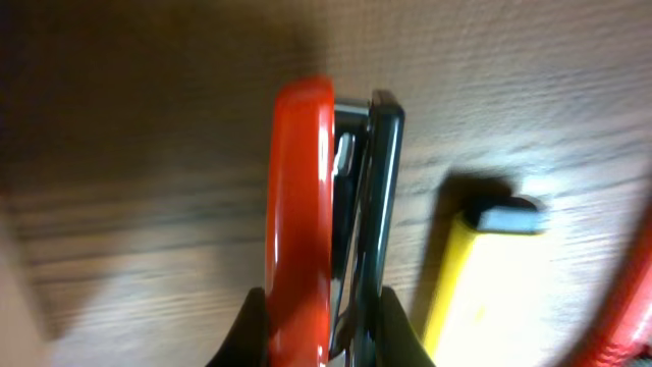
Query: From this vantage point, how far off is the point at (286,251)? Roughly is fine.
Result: approximately 7 cm
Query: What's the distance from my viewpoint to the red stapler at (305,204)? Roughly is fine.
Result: approximately 7 cm
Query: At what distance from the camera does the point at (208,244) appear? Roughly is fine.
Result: approximately 11 cm
